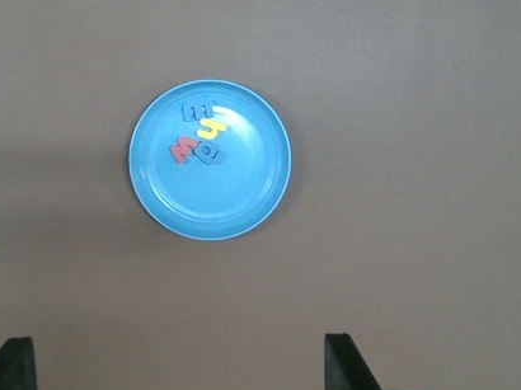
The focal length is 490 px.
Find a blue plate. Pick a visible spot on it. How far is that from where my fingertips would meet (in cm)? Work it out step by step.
Where the fingertips would meet: at (181, 342), depth ≈ 16.4 cm
Blue plate: at (209, 149), depth ≈ 61.4 cm
Forward = object depth − fingertip depth = 61.4 − 16.4 = 45.0 cm
Right of the fingertips ≈ 0.5 cm
Down from the fingertips ≈ -7.7 cm
Total distance = √(forward² + right² + down²) = √(45.0² + 0.5² + (-7.7)²) = 45.7 cm
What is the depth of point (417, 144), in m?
0.612
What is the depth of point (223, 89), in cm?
59.8
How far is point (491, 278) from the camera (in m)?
0.631
